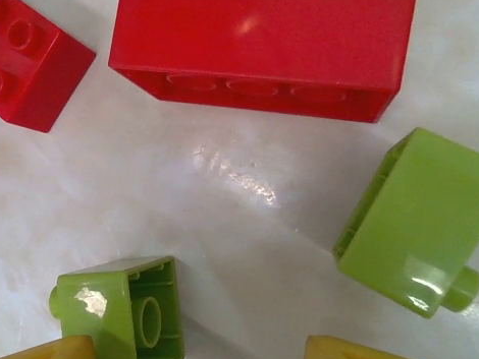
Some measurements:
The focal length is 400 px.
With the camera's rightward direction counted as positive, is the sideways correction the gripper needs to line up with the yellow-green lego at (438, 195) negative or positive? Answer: Positive
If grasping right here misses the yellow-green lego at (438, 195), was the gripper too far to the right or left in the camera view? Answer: Left
